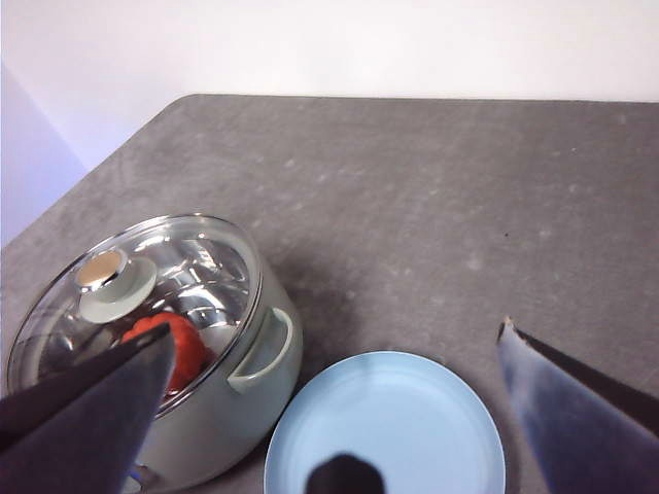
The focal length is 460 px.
[request] Would the plate @ 412,432 remain out ahead of the end effector after it moves 43 centimeters forward?
[reply] no
[request] Left or right of the gripper: the plate @ 412,432?
[reply] right
